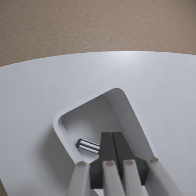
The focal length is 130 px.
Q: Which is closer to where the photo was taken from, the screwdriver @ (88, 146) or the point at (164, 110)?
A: the screwdriver @ (88, 146)
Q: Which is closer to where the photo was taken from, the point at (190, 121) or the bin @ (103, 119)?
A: the bin @ (103, 119)
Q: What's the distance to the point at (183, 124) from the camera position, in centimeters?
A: It's roughly 33.1 centimeters from the lens.
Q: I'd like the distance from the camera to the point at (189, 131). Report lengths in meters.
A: About 0.336 meters from the camera.
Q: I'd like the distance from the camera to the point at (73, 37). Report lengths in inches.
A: Maybe 45.1 inches.
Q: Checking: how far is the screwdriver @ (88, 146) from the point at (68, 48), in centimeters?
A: About 108.3 centimeters.
